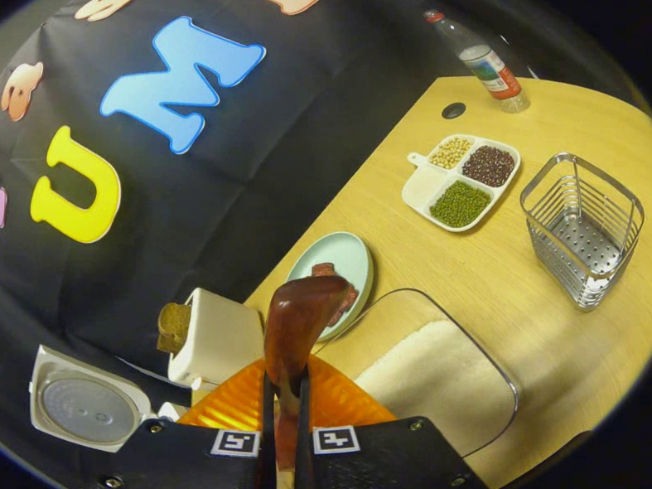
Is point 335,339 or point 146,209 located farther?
point 146,209

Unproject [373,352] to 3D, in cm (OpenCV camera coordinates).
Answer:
(6.4, 15.2, 30.5)

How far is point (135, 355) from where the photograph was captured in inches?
26.24

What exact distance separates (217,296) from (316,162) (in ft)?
1.29

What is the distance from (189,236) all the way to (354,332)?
1.551 ft

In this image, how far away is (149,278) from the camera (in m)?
0.60

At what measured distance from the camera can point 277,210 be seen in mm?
618

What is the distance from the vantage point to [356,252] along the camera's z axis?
0.43m

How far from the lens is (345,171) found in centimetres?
60.7

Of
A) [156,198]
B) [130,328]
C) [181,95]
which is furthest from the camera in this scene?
[130,328]

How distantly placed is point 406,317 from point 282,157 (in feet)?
1.48

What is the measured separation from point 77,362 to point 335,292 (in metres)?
0.47

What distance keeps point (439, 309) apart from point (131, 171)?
0.67m

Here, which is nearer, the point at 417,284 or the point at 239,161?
the point at 417,284

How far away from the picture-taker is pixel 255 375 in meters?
0.11

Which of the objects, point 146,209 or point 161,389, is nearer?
point 146,209

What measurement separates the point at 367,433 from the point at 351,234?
0.39 m

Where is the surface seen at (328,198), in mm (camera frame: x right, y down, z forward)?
(8, -125, 631)

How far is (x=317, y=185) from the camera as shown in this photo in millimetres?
608

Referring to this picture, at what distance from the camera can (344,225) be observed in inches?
20.44

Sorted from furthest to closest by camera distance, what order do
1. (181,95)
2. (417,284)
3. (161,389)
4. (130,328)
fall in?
1. (161,389)
2. (130,328)
3. (181,95)
4. (417,284)

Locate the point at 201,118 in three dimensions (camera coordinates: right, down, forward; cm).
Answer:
(-25.7, -31.5, 46.9)

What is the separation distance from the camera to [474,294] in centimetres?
25.0
